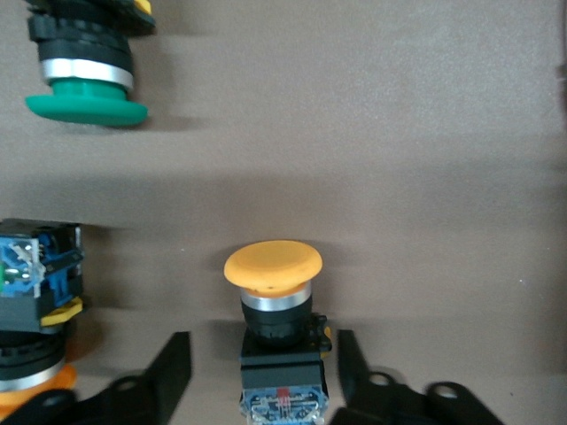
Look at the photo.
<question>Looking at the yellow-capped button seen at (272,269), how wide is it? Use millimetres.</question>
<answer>37</answer>
